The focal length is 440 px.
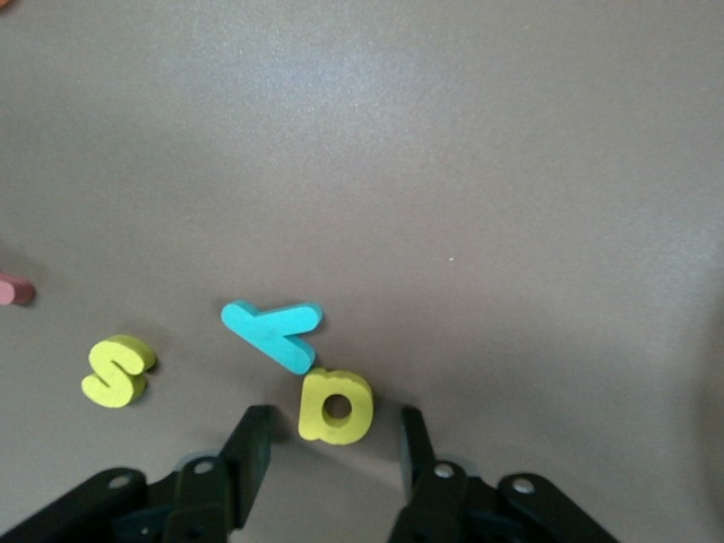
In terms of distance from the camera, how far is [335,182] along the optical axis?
0.485ft

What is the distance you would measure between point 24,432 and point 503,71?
218 millimetres

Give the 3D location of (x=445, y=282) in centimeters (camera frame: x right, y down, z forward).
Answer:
(2.7, 0.3, 14.9)

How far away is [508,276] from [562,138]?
0.048m

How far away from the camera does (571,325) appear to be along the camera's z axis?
14.7cm

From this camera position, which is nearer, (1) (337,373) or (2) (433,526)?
(2) (433,526)

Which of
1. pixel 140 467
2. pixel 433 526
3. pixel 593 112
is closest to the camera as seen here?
pixel 433 526

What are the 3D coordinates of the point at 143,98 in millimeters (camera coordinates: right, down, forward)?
(-76, -60, 149)

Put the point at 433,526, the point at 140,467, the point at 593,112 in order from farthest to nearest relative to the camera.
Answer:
the point at 140,467, the point at 593,112, the point at 433,526

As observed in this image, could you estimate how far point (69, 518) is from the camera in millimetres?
96

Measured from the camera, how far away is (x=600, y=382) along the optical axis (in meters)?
0.149

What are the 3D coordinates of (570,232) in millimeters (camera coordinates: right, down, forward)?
(68, -13, 144)

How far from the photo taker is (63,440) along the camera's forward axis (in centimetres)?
16.6

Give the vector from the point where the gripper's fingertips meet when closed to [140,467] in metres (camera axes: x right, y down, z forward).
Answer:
(-0.074, 0.014, 0.001)

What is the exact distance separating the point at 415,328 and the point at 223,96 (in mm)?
102

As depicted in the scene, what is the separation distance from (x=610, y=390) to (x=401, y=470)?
0.255ft

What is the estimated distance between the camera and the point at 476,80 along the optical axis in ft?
0.462

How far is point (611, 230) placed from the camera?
0.143 m

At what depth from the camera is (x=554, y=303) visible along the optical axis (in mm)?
147

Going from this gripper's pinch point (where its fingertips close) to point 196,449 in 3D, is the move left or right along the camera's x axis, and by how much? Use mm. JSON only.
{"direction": "left", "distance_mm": 52}

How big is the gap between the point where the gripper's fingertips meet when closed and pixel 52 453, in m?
0.110

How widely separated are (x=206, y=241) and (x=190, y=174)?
0.024 metres

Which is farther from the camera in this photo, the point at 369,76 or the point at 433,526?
the point at 369,76

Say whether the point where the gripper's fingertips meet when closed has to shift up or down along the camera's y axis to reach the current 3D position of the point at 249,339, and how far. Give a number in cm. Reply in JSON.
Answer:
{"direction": "up", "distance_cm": 3.7}

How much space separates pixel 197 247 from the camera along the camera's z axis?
15.4 cm

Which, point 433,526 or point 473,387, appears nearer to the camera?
point 433,526

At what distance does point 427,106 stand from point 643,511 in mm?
159
